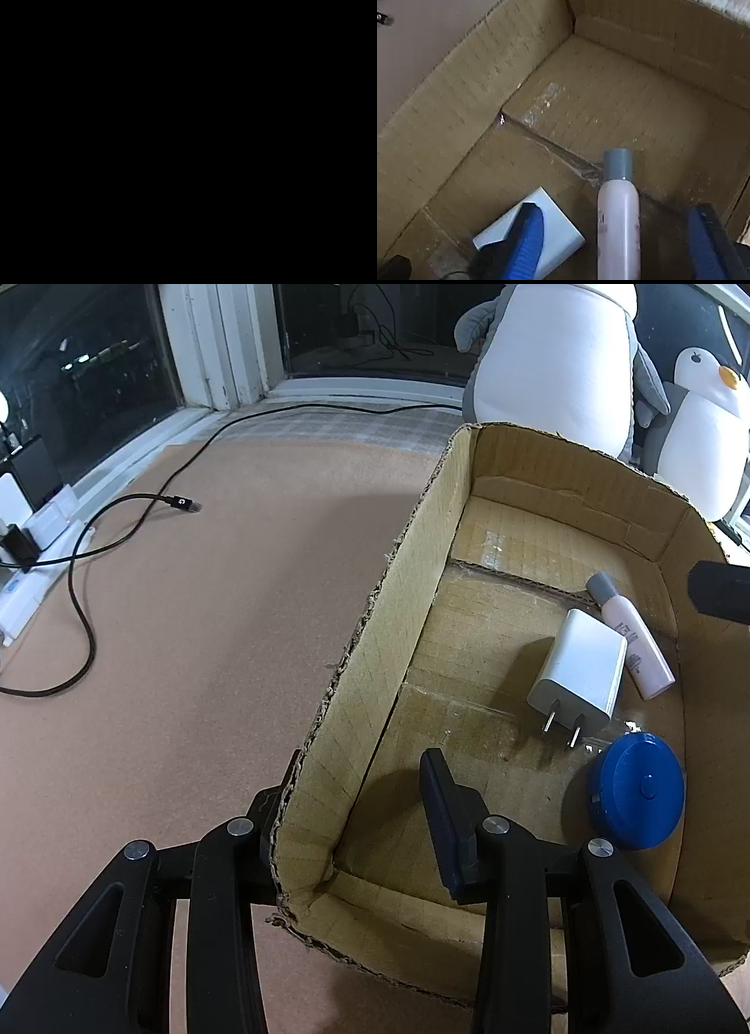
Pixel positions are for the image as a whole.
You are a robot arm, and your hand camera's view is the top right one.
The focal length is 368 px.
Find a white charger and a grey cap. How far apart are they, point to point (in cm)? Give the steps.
White charger: at (563, 237), depth ~ 16.4 cm
Grey cap: at (618, 228), depth ~ 16.6 cm
Gap in the image plane ~ 2.6 cm
Depth gap = 16.6 - 16.4 = 0.2 cm
Distance = sqrt(gap in the image plane**2 + depth gap**2) = sqrt(2.6**2 + 0.2**2) = 2.6 cm
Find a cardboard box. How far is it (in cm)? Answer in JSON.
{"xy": [447, 115], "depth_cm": 19.6}
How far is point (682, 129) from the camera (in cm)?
20.8
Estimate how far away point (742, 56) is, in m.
0.19
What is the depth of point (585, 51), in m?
0.25
